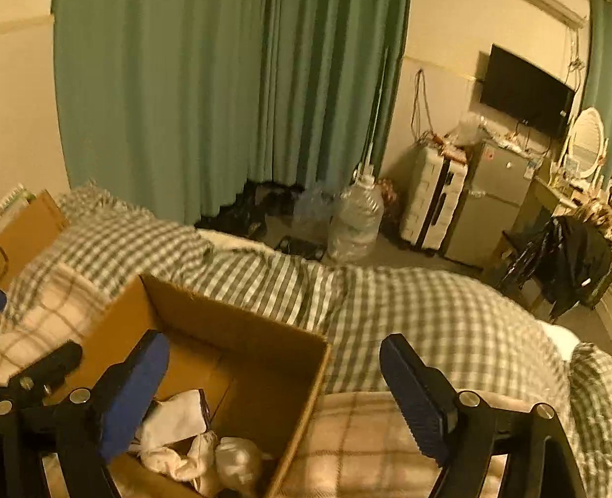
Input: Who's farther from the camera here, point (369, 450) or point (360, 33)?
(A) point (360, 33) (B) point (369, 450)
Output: (A) point (360, 33)
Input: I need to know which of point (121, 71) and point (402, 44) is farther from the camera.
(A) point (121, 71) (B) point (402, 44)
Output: (B) point (402, 44)
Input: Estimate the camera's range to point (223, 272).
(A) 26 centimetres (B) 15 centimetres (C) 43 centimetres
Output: (C) 43 centimetres
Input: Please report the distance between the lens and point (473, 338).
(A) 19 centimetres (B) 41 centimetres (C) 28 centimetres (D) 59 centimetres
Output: (C) 28 centimetres
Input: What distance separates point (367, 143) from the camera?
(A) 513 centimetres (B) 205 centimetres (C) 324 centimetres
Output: (B) 205 centimetres
